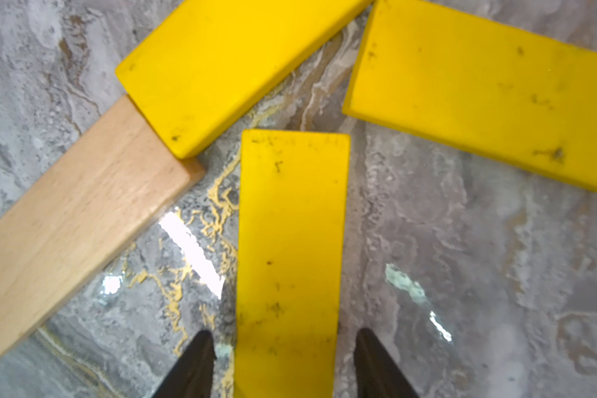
distance gripper fingertips→the bright yellow rectangular bar seen at column 294, row 166? Report lengths in cm. Digits only.

5.3

